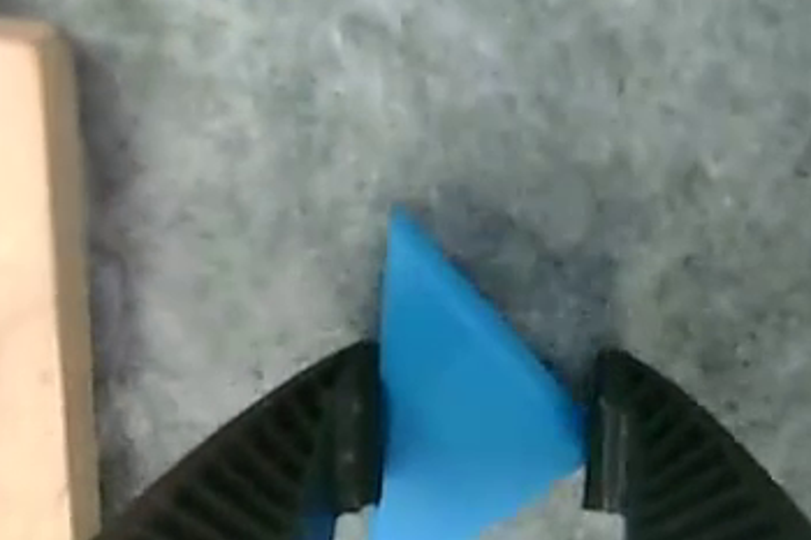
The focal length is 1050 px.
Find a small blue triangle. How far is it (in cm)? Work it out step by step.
Pixel: (464, 409)
Endpoints: (380, 405), (579, 413)
Apparent size = √((579 − 380)² + (413 − 405)²) = 199 px
Real size ≈ 2.2 cm
Depth = focal length × real size / apparent size = 1050 × 2.2 / 199 = 11.6 cm
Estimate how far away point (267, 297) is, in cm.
11.8
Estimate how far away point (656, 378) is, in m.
0.113
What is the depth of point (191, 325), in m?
0.120
